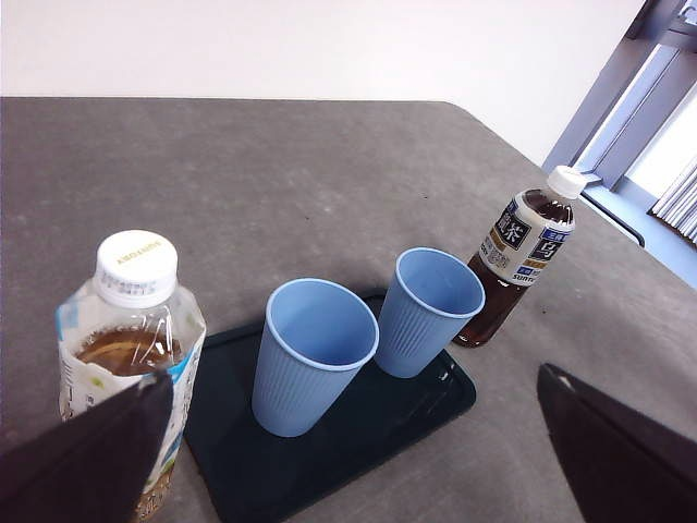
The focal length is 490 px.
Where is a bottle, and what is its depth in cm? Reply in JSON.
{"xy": [536, 223], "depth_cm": 43.5}
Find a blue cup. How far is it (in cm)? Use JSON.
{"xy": [433, 293], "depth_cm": 47.6}
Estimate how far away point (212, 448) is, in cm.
36.9
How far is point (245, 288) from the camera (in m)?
0.506
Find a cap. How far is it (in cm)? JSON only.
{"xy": [136, 260], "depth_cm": 19.8}
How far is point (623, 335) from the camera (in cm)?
67.5
